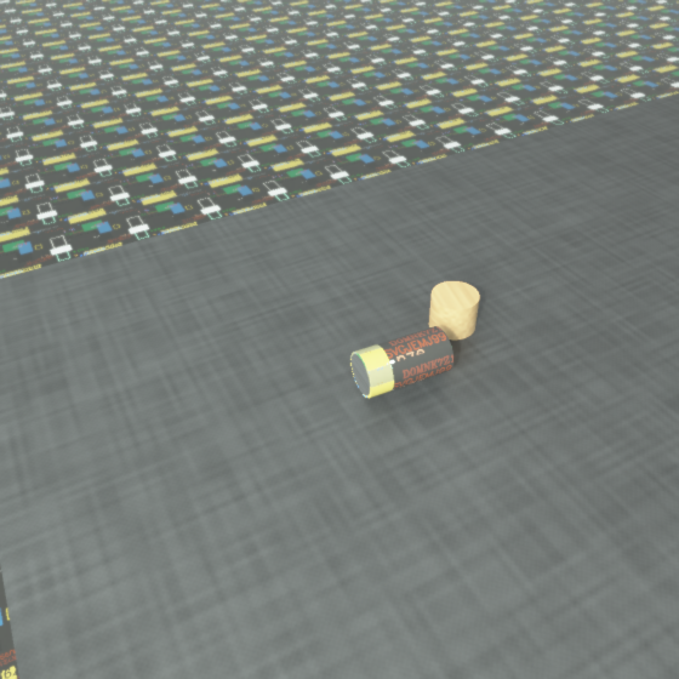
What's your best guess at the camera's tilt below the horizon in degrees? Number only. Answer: 41
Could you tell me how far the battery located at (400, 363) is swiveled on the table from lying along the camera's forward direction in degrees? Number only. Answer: 67
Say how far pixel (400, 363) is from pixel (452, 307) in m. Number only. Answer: 0.056
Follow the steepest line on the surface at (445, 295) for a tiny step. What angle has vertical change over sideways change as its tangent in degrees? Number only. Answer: 0
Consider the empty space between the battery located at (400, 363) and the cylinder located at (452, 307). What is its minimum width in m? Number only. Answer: 0.016
